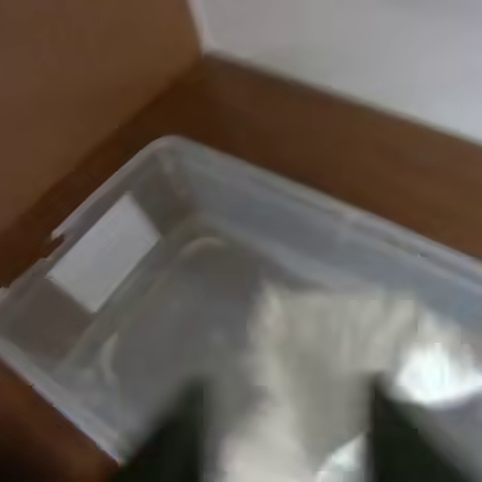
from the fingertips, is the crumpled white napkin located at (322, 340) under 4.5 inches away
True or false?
false
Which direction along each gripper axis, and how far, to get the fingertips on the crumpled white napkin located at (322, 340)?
right by 1.0 inches; down by 5.9 inches; forward by 8.1 inches
